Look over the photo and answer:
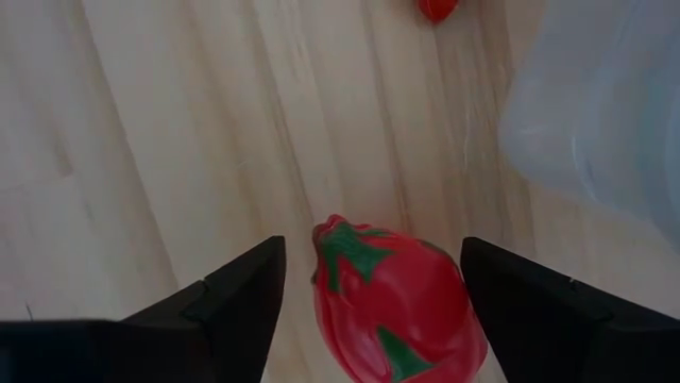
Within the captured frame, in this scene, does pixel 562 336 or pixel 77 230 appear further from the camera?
pixel 77 230

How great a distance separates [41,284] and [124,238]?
32 mm

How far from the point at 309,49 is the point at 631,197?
0.437 ft

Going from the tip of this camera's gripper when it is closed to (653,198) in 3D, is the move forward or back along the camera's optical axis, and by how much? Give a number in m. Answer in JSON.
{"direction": "forward", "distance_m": 0.022}

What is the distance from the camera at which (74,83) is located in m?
0.111

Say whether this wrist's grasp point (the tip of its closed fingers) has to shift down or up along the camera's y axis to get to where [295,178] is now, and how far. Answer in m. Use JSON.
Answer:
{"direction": "up", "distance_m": 0.025}

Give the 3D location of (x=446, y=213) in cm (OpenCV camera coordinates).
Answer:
(3.8, 0.7, 12.6)

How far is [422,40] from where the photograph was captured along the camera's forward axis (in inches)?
4.66

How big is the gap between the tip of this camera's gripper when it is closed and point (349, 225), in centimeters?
1.3

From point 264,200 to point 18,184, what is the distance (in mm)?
80

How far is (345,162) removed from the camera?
12.1 centimetres

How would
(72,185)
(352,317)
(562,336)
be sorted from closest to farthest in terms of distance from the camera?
(562,336) < (352,317) < (72,185)

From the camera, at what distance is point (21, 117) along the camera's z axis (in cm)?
11.1

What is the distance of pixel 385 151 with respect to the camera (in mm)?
122

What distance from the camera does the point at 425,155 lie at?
123 millimetres

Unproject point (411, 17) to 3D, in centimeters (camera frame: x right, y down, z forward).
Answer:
(2.4, -6.0, 11.7)

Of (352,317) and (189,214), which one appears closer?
(352,317)

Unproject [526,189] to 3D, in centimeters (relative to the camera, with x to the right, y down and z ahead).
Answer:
(6.9, -0.2, 12.7)

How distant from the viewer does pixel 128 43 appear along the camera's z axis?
11.1cm

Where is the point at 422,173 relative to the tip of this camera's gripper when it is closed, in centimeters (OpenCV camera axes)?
(1.9, -2.6, 1.4)

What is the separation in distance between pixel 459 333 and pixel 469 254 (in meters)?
0.022

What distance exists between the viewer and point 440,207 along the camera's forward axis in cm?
12.5

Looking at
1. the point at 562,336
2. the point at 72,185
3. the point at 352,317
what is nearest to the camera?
the point at 562,336

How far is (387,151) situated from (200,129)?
6.4 cm

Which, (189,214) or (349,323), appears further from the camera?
(189,214)

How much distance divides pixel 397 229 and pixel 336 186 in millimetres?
27

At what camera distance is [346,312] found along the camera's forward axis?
0.303 feet
